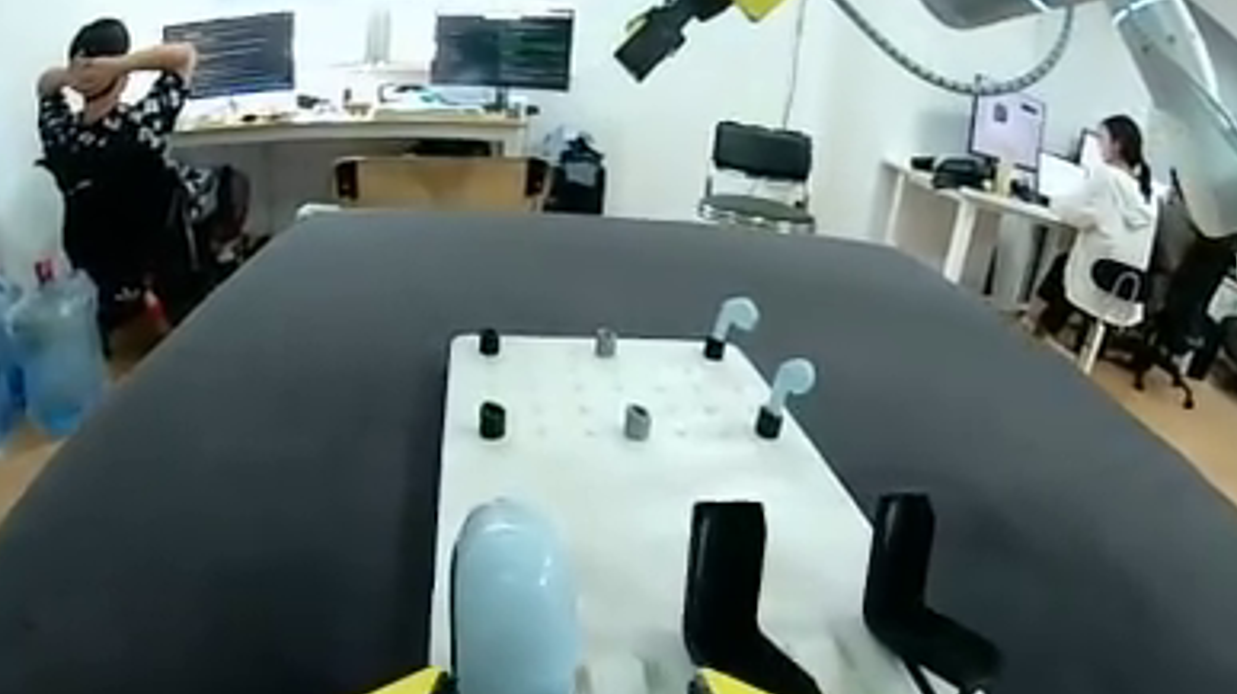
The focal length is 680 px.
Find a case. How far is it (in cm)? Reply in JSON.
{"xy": [513, 618], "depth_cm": 12.1}
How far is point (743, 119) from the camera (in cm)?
263.6
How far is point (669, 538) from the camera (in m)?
0.23
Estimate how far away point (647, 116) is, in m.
2.62
